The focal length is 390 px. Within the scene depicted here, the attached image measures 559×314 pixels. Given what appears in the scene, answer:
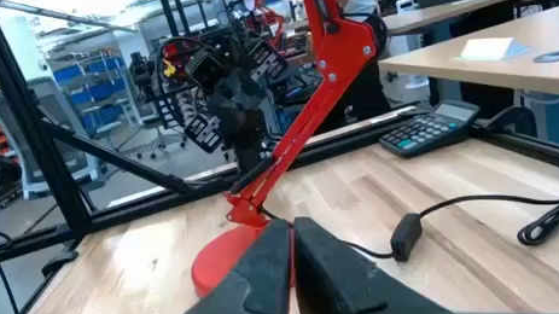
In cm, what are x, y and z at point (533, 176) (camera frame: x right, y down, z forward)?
(30.7, 2.5, 49.1)

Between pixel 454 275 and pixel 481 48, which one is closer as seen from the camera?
pixel 454 275

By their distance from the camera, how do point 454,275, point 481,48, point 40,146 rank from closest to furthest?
point 454,275, point 40,146, point 481,48

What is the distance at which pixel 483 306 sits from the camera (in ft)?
1.038

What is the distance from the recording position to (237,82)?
1.831ft

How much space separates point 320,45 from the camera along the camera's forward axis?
1.125 ft

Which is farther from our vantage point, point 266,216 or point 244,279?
point 266,216

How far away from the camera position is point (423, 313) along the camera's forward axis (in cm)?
5.9

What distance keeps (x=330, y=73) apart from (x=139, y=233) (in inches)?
19.45

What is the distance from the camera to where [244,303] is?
6.1 cm

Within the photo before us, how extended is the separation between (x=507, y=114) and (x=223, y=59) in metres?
0.441

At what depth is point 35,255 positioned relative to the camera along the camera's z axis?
774 millimetres

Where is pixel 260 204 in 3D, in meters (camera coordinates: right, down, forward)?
(-0.023, 0.055, 0.449)

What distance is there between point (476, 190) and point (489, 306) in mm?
215

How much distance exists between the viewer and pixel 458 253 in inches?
15.36

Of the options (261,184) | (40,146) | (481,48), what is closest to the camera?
(261,184)

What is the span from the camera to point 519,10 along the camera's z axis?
2135mm

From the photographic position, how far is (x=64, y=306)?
0.507 m

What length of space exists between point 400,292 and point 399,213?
0.459 meters

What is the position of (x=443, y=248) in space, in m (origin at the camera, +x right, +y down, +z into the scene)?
(0.166, 0.093, 0.403)

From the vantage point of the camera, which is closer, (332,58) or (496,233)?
(332,58)

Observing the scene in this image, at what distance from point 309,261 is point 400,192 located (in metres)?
0.493

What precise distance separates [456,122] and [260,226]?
40.1 cm
